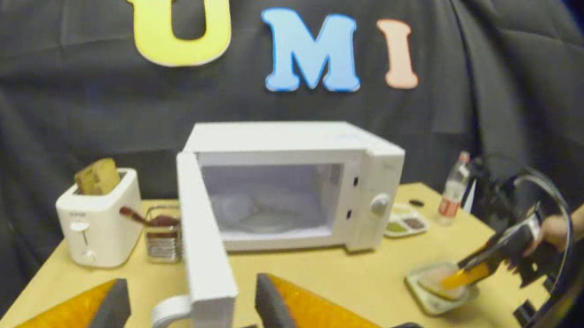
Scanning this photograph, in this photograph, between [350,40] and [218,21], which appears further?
[350,40]

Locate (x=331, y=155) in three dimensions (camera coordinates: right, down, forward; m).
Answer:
(0.077, -0.018, 0.541)

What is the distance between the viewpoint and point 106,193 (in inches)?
18.28

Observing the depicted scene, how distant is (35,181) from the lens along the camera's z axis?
1.924 feet

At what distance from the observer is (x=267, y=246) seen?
60.6 centimetres

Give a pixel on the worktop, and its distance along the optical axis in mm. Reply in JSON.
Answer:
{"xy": [333, 271], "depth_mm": 558}

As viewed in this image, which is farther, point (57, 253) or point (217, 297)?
point (57, 253)

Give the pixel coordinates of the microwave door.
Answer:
(203, 262)

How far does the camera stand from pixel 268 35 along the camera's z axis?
81.9cm

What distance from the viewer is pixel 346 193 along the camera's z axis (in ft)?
1.922

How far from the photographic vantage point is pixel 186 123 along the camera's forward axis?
768mm

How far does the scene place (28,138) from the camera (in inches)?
21.81

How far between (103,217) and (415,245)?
0.725m

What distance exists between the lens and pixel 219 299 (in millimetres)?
155

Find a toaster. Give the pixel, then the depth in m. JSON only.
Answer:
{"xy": [98, 222], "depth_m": 0.411}

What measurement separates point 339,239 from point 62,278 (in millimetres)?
603

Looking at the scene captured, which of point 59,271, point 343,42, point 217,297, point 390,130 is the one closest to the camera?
point 217,297

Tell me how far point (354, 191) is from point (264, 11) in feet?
2.211

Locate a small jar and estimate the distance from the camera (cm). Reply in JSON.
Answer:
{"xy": [163, 240], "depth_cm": 51.0}

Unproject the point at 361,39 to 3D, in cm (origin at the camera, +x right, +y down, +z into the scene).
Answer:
(29.4, -49.9, 93.9)

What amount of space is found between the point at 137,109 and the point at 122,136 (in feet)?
0.325
